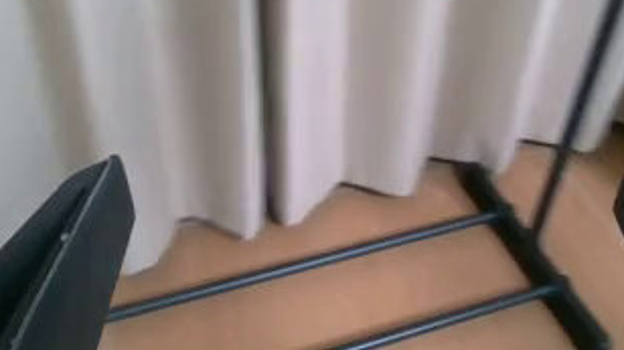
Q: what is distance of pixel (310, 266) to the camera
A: About 1058 millimetres.
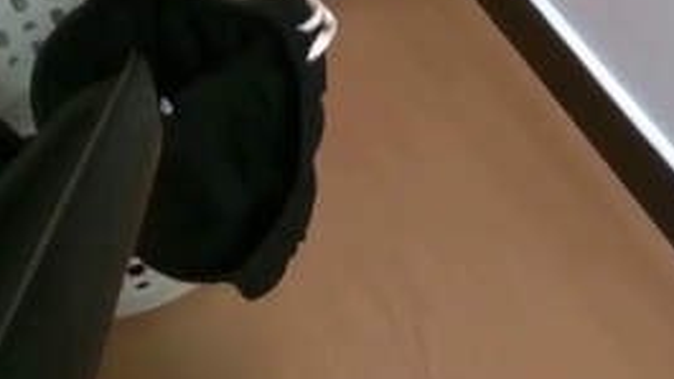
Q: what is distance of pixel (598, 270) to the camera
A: About 895 millimetres.
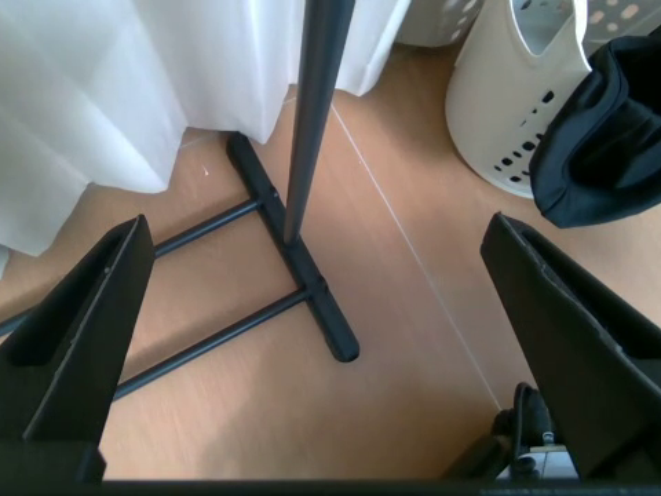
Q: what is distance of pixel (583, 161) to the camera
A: About 535 millimetres.
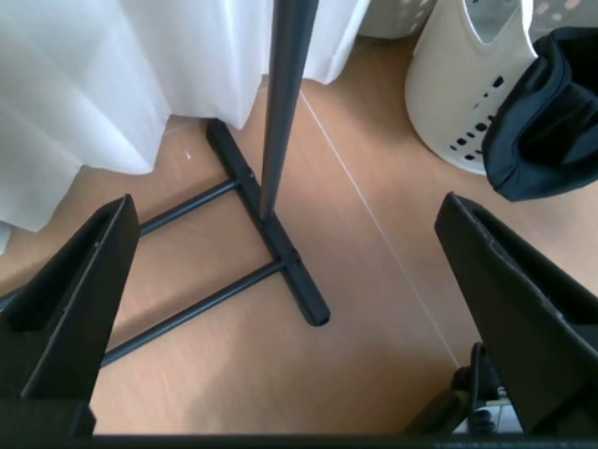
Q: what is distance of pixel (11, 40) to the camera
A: About 328 millimetres.
